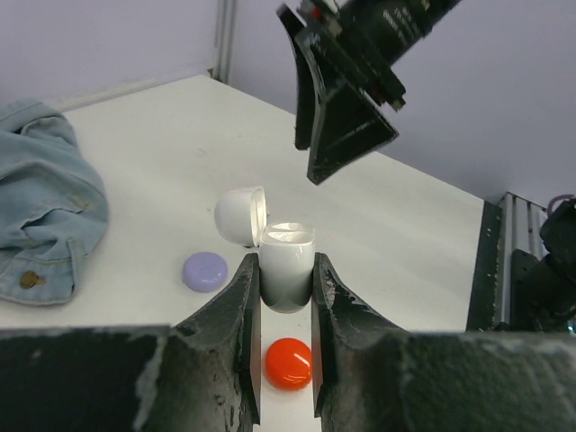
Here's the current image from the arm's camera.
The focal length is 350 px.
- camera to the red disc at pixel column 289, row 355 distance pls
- 32.7 cm
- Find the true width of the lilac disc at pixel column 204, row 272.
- 4.7 cm
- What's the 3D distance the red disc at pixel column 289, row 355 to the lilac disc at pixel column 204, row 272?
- 12.7 cm
